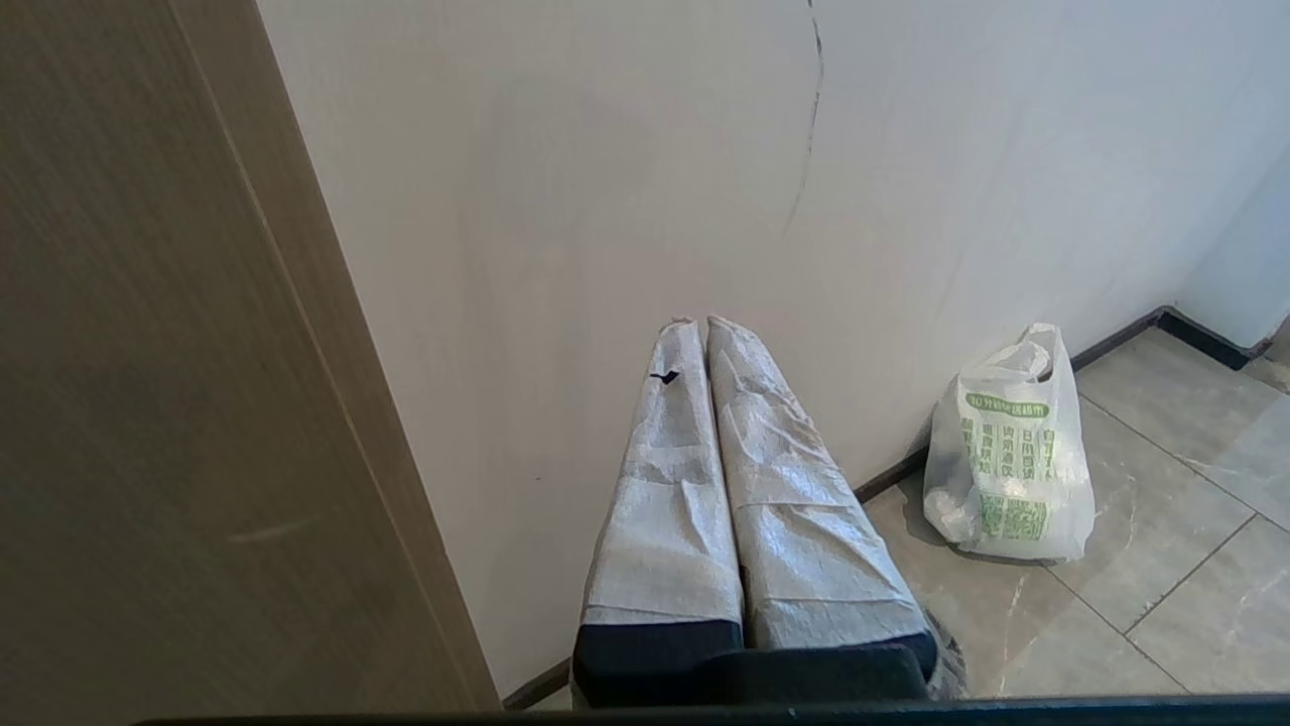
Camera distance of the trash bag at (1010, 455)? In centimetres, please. about 97.9 cm
